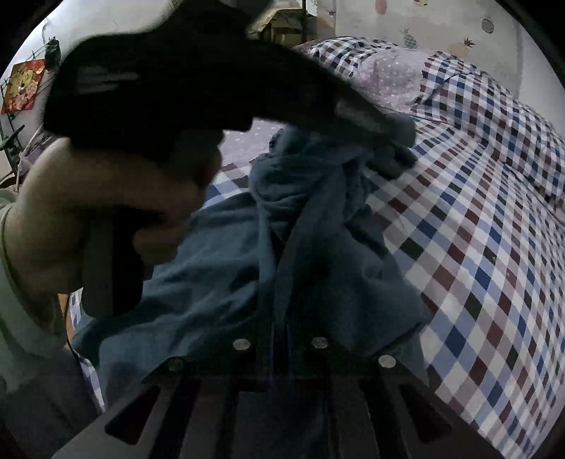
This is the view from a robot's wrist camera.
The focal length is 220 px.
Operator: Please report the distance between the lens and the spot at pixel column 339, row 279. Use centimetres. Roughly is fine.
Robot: about 15 cm
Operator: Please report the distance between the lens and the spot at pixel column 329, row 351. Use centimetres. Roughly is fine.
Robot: about 8 cm
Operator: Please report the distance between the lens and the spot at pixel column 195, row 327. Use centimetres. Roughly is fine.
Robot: about 15 cm
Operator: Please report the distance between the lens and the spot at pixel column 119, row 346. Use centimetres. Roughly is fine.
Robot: about 14 cm
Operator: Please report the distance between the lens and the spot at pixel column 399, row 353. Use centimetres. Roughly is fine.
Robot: about 13 cm
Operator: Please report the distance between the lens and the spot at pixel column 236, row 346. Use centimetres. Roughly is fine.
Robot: about 8 cm
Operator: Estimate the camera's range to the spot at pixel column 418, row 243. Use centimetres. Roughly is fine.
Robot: about 21 cm
